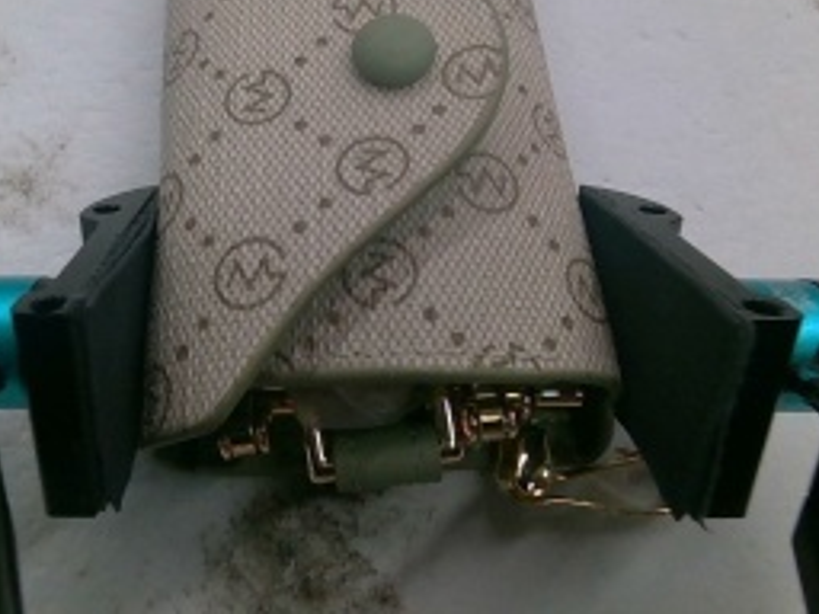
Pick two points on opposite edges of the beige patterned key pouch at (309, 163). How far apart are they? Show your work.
Actual size: about 5.0 cm
Endpoints: (164, 163), (564, 163)
Apparent size = 564 - 164 = 400 px
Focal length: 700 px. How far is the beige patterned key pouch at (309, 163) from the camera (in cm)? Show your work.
Depth = focal length * actual size / apparent size = 700 * 5.0 / 400 = 8.8 cm
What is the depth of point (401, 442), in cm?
8.3
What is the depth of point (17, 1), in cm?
13.8
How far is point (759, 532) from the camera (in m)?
0.092
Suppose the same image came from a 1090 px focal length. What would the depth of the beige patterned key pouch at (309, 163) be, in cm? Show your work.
Depth = focal length * actual size / apparent size = 1090 * 5.0 / 400 = 13.6 cm
